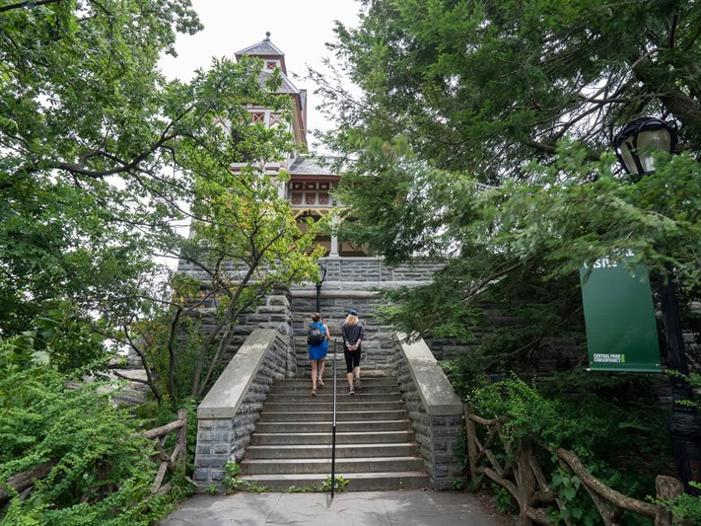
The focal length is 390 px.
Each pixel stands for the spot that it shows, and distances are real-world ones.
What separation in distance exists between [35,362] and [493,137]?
4.88 meters

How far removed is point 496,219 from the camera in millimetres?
2656

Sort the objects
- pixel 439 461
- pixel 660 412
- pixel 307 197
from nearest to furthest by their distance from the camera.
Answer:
pixel 660 412 < pixel 439 461 < pixel 307 197

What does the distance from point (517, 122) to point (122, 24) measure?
5.46 metres

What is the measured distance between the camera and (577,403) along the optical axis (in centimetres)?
469

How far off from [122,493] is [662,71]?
549 cm

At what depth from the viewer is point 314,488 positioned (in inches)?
196

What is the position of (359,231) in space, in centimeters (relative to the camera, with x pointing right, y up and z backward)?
(12, 45, -559)

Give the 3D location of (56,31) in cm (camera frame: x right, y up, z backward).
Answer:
(-357, 281, -470)

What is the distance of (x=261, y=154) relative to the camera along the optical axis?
6469 mm

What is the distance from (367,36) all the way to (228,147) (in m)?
2.75

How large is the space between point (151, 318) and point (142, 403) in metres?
1.84

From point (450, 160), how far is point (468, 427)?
3382 mm

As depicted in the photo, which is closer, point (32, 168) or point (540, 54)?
point (540, 54)

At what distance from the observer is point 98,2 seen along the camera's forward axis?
4.91 metres

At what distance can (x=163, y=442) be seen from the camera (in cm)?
446

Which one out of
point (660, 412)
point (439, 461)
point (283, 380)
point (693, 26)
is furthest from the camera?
point (283, 380)

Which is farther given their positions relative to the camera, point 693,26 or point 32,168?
point 32,168

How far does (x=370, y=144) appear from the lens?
2.73 m

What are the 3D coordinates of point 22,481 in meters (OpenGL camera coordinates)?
(-1.86, -1.24, -2.19)

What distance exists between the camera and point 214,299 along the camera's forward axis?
28.8 ft

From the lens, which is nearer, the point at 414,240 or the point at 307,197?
the point at 414,240

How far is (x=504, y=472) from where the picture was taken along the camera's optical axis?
422 centimetres
